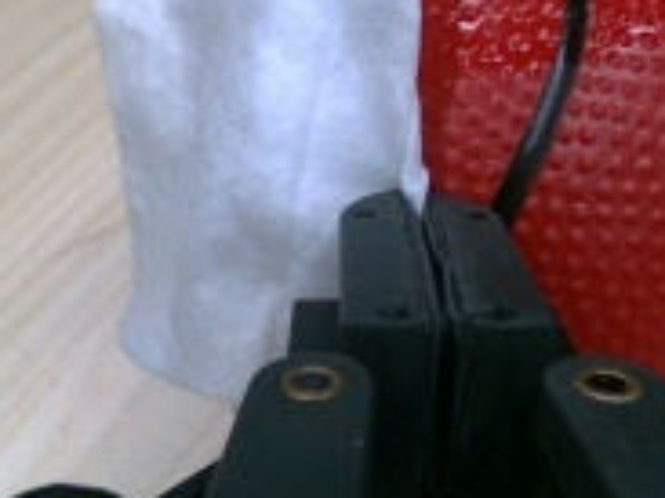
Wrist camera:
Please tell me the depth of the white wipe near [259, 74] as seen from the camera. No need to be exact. 10 centimeters.
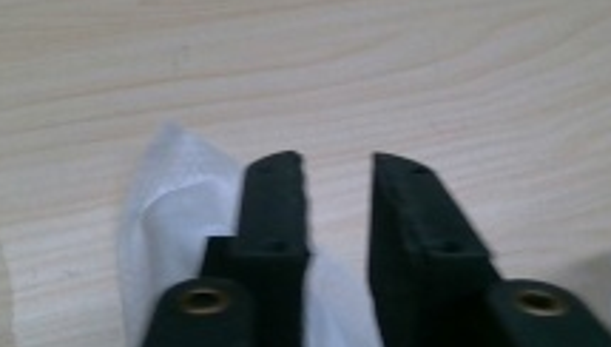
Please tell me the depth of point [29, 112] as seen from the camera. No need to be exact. 23 centimeters.
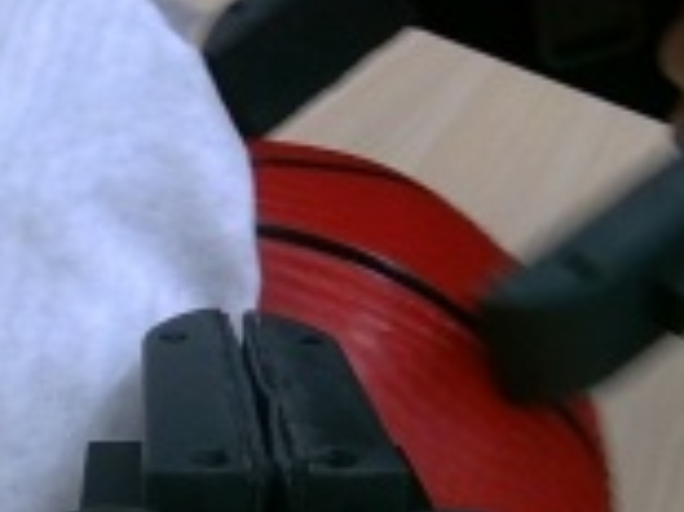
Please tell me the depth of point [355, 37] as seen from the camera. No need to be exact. 18 centimeters.
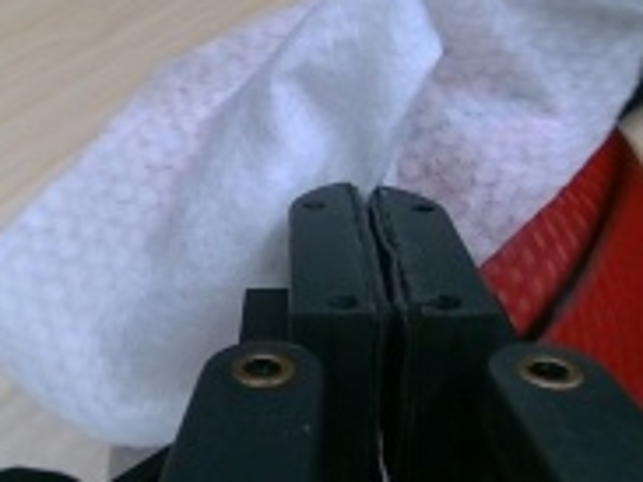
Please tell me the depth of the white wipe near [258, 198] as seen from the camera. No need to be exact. 11 centimeters.
